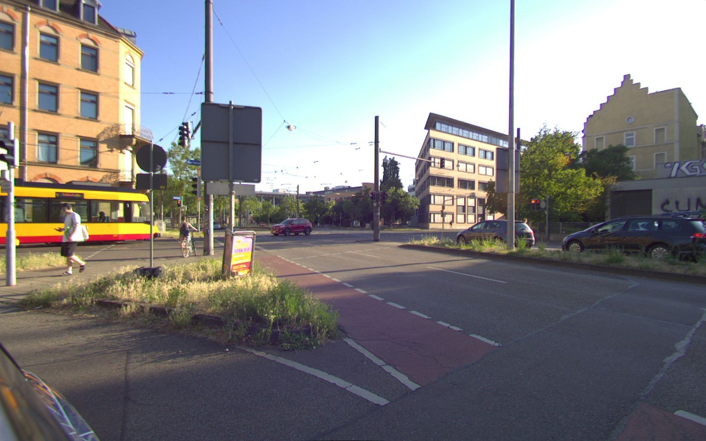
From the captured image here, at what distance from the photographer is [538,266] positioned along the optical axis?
10.3 metres

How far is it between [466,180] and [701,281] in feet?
238

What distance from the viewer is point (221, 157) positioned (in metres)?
7.85

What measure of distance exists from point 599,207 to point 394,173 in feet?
153

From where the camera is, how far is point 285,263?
40.4 ft

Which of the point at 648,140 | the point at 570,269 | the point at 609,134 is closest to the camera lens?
the point at 570,269

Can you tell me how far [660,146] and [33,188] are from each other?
69.5 meters

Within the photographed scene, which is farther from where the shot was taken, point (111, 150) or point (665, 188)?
point (665, 188)

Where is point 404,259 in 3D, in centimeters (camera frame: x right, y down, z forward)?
(194, 135, 1260)

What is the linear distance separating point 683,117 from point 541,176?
37.5 m

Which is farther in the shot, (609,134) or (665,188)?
(609,134)

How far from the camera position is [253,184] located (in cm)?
805

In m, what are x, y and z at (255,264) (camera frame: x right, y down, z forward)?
(-2.07, 0.99, 8.23)

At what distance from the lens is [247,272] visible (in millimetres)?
7930

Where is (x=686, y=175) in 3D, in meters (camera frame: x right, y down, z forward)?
(28.47, -3.59, 30.81)

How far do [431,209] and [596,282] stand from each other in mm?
63366

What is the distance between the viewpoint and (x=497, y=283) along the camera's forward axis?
7.91 meters

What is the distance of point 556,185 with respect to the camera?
31269 mm

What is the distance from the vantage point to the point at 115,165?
2808 cm

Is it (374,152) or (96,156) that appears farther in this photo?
(96,156)

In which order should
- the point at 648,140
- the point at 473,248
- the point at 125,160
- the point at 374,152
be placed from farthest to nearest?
the point at 648,140, the point at 125,160, the point at 374,152, the point at 473,248

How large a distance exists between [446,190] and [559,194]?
43.1m

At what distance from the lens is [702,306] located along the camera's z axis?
5.71 metres
